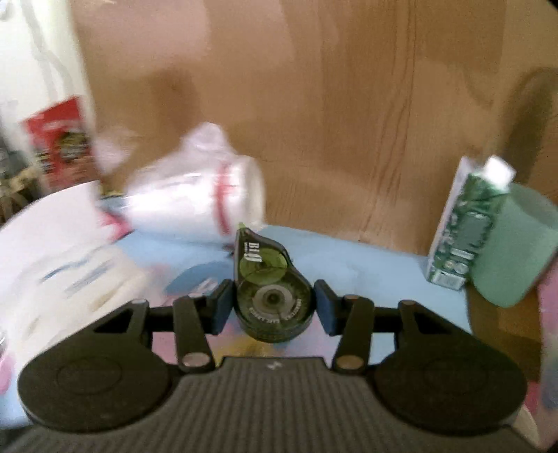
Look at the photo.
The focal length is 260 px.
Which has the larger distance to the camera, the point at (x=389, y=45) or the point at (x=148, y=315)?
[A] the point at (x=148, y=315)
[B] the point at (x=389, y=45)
[B] the point at (x=389, y=45)
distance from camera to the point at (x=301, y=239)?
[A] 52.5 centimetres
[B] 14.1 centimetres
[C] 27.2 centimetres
[C] 27.2 centimetres
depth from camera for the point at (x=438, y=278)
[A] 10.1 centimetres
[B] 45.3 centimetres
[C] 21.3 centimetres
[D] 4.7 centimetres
[C] 21.3 centimetres
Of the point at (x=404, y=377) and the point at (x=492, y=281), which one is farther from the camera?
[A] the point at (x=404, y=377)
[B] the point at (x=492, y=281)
[B] the point at (x=492, y=281)
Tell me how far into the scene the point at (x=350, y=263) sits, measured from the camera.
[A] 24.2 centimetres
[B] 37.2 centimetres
[A] 24.2 centimetres
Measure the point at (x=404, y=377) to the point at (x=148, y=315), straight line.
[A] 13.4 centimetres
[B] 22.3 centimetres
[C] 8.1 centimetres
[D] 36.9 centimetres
[C] 8.1 centimetres
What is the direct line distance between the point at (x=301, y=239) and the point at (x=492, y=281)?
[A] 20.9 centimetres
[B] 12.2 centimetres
[A] 20.9 centimetres
